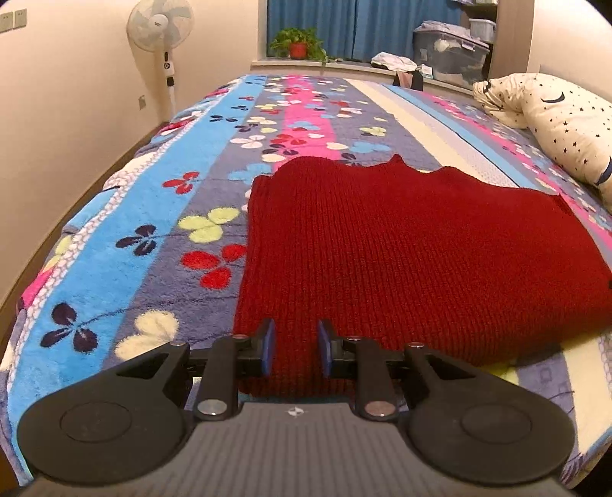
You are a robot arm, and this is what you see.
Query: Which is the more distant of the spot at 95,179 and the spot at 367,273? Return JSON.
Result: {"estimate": "spot at 95,179"}
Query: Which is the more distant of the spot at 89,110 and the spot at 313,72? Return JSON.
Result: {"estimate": "spot at 313,72"}
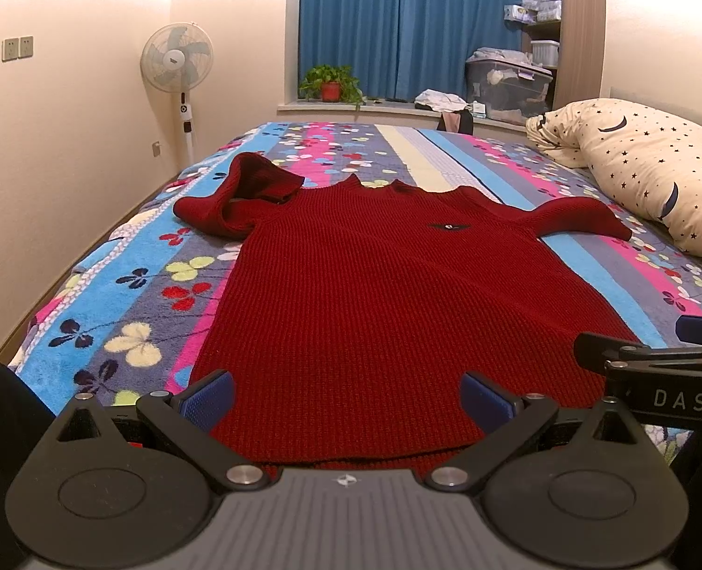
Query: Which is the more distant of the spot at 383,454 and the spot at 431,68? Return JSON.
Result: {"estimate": "spot at 431,68"}
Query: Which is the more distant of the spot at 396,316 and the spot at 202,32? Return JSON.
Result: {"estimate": "spot at 202,32"}
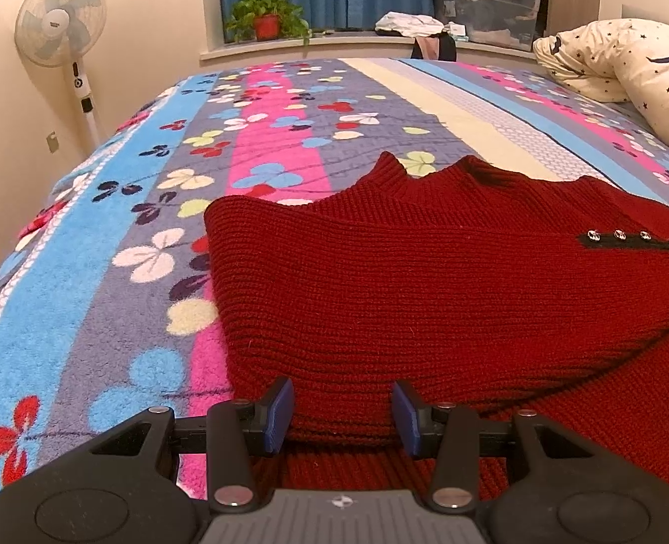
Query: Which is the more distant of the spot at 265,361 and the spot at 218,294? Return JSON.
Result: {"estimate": "spot at 218,294"}
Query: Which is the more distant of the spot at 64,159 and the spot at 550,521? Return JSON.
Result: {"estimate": "spot at 64,159"}
